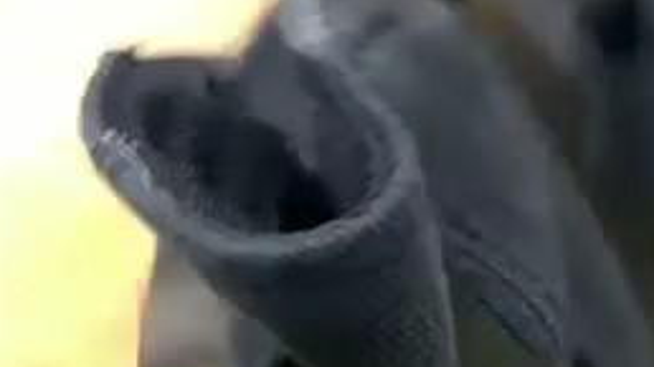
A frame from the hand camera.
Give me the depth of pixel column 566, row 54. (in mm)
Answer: 289 mm.
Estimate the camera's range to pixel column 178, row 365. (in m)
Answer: 0.348 m.
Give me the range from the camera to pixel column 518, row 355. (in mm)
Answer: 80 mm.
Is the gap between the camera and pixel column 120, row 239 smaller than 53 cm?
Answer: Yes.
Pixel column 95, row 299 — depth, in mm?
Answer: 373 mm.
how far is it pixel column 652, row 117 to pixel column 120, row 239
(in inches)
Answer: 9.2 in.
